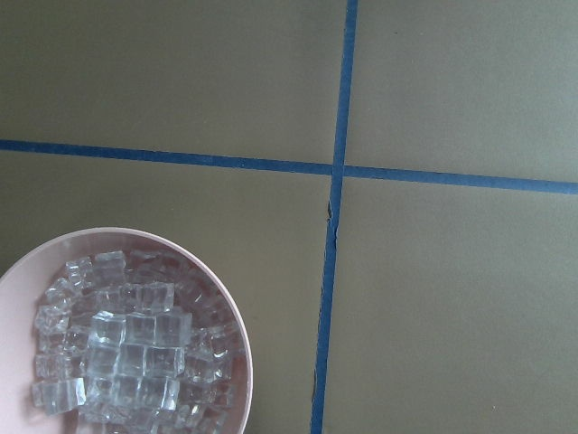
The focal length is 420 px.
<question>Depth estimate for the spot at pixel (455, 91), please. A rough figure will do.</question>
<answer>Somewhere near 0.38 metres.</answer>
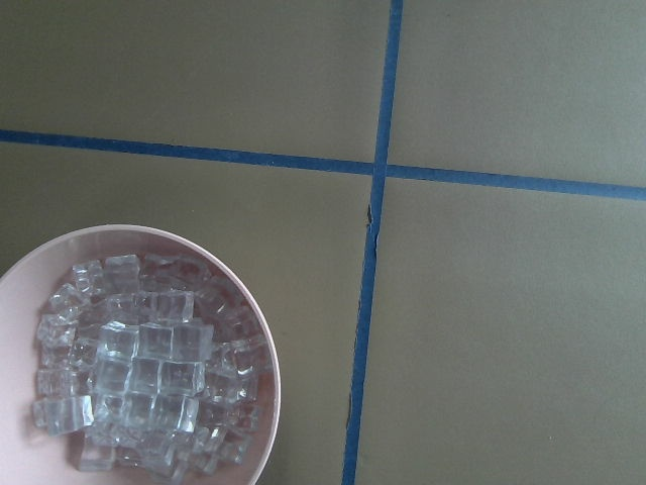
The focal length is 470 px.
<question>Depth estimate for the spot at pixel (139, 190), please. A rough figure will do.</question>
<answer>Somewhere near 0.39 metres.</answer>
